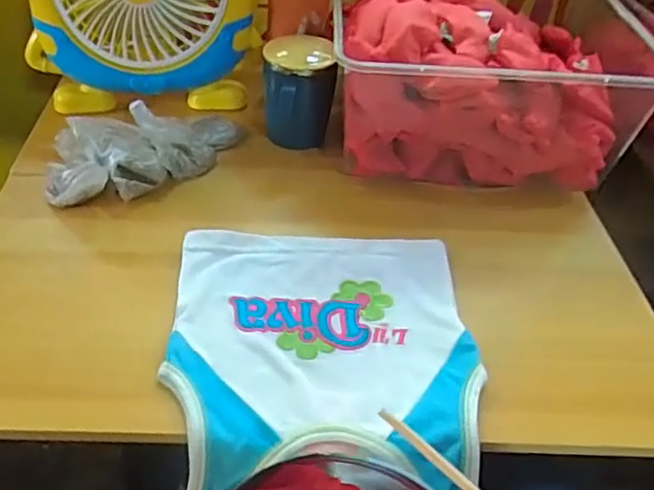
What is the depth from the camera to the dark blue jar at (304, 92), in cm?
68.5
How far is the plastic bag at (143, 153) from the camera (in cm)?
65.1
